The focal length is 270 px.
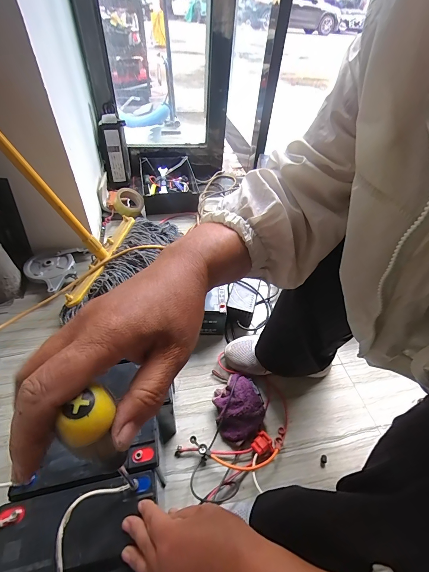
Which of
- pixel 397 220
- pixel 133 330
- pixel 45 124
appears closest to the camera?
pixel 133 330

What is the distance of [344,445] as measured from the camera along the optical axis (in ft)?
1.751

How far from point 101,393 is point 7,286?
2.474 ft

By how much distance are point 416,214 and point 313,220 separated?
0.081 meters

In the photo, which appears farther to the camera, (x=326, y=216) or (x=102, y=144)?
(x=102, y=144)

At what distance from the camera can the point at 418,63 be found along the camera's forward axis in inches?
6.93

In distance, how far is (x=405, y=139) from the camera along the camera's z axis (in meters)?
0.191

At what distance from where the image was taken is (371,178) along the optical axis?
0.676 ft

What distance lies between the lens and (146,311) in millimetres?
165

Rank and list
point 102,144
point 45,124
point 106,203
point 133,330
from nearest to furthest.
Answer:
1. point 133,330
2. point 45,124
3. point 106,203
4. point 102,144

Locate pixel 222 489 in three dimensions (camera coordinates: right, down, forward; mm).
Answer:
(13, 350, 466)

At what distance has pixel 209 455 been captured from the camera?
497 mm

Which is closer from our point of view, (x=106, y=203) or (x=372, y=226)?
(x=372, y=226)

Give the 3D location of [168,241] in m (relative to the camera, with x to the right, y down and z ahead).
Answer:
(-0.149, -0.145, 0.883)

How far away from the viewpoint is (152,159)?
1.189 meters

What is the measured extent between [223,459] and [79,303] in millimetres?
477

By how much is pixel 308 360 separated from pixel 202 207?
0.729 meters

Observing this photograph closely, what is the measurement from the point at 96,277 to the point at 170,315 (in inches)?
23.96

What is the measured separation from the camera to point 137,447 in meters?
0.363

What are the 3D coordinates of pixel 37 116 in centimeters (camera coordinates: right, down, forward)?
(-47.2, -45.3, 72.3)

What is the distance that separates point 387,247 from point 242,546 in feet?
0.929

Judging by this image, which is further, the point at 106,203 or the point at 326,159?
the point at 106,203

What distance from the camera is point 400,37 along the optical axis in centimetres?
17.4
